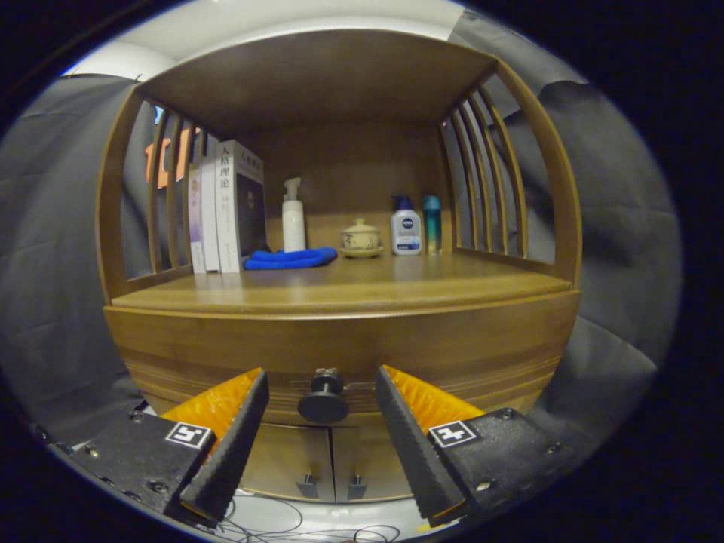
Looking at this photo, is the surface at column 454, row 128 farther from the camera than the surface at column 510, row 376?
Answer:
yes
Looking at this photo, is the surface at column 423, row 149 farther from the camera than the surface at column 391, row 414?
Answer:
yes
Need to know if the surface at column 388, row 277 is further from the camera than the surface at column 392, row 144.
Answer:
no
